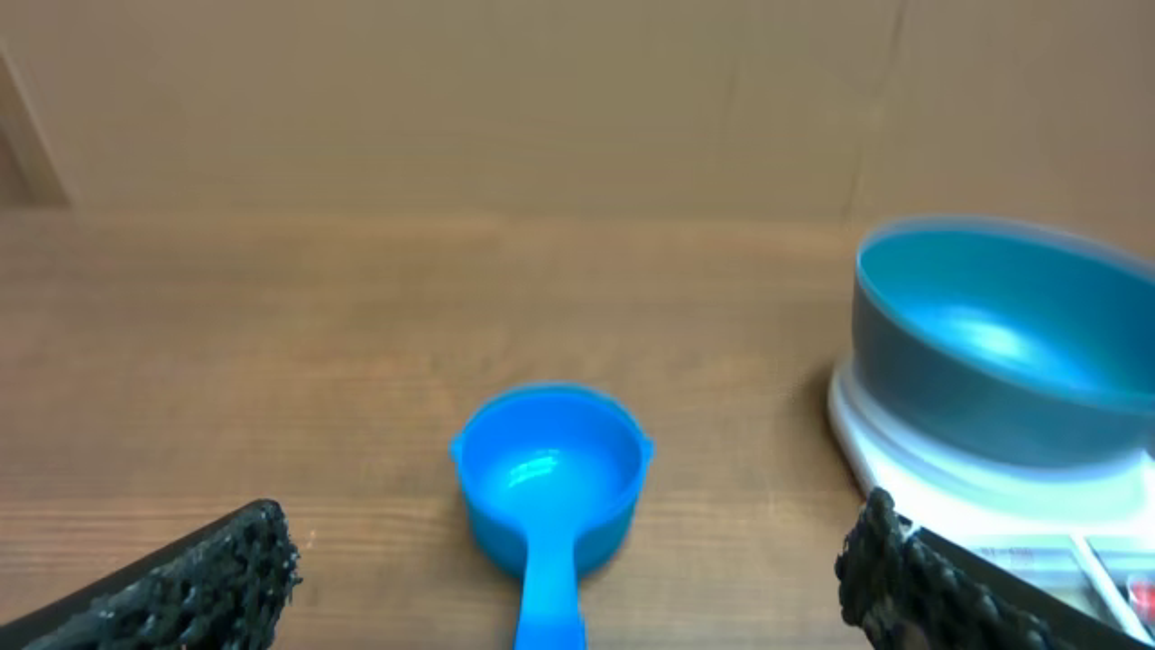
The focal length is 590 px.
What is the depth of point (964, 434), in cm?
27.0
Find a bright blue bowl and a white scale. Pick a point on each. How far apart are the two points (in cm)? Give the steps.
Bright blue bowl: at (551, 450), depth ≈ 31.8 cm
White scale: at (1056, 522), depth ≈ 27.6 cm
Offset in the image plane ≈ 24.3 cm
Depth offset = 31.8 - 27.6 = 4.2 cm
Straight-line distance = sqrt(offset in the image plane^2 + depth offset^2) = sqrt(24.3^2 + 4.2^2) = 24.7 cm
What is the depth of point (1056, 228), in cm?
62.3
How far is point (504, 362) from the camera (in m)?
0.40
